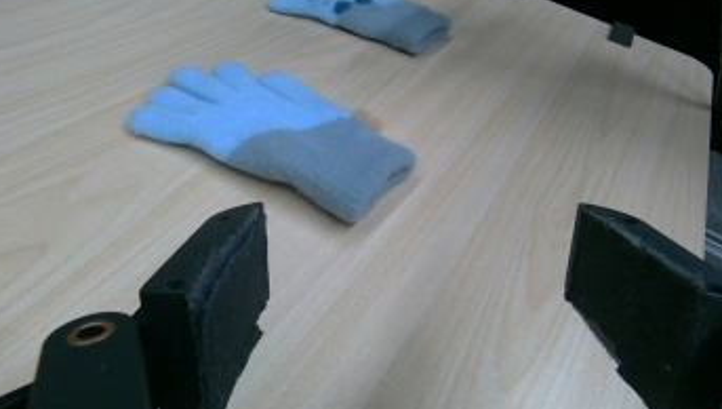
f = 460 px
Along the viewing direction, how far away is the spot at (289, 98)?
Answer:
9.8 inches
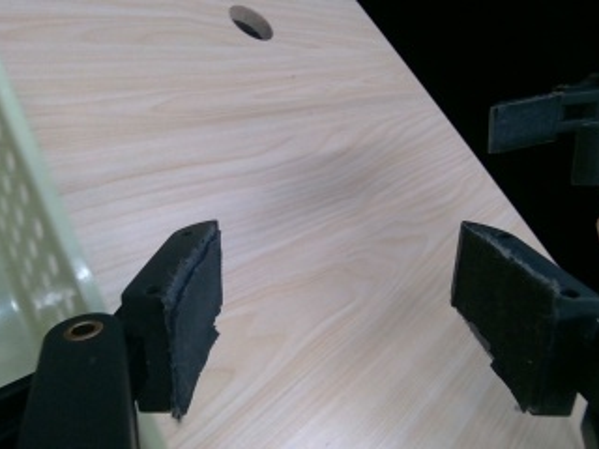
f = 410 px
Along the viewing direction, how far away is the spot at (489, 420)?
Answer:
12.4 inches
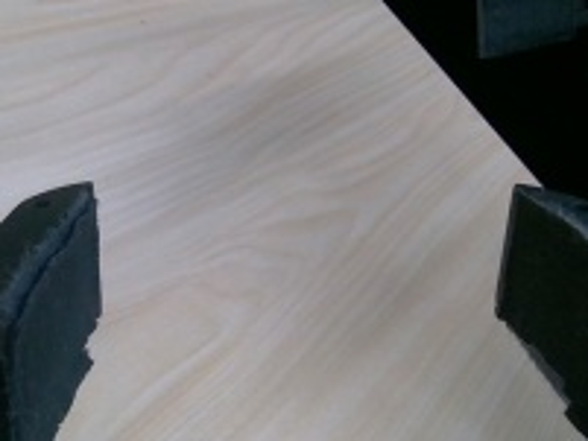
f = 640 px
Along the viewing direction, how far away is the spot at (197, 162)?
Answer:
12.7 inches
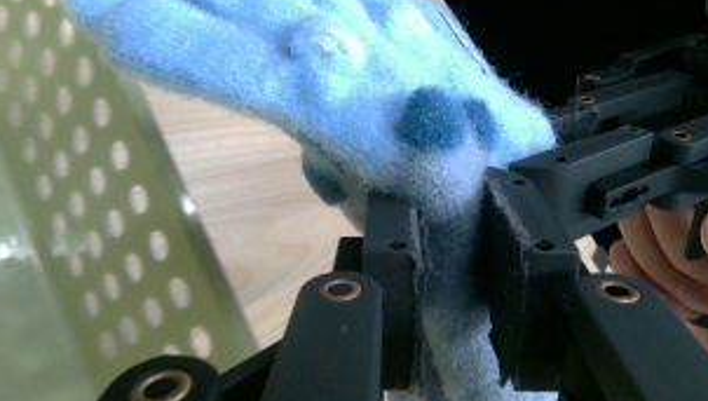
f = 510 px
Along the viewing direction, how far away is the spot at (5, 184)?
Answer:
7.9 inches
